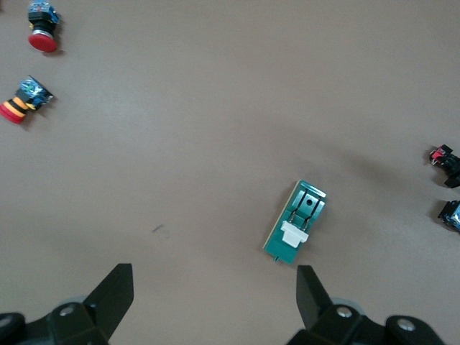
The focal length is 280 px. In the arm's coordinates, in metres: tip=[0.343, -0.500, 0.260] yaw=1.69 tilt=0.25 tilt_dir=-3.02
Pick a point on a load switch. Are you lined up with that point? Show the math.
Load switch: pixel (296, 222)
Going straight down, the gripper lands at: (227, 244)
Gap right in the image ~ 0.102 m
Gap up in the image ~ 0.031 m
Image right, in the arm's axes = (cos(yaw), sin(yaw)) = (cos(1.69), sin(1.69)) = (-0.119, 0.993)
Image up, in the arm's axes = (-sin(yaw), cos(yaw)) = (-0.993, -0.119)
Move = gap right * image right + gap up * image up = 0.102 * (-0.119, 0.993) + 0.031 * (-0.993, -0.119) = (-0.043, 0.098) m
New position = tip + move = (0.343, -0.500) + (-0.043, 0.098) = (0.300, -0.402) m
Distance to move = sqrt((-0.043)**2 + 0.098**2) = 0.107 m
Lined up (within 0.02 m)? 0.107 >= 0.02, so no
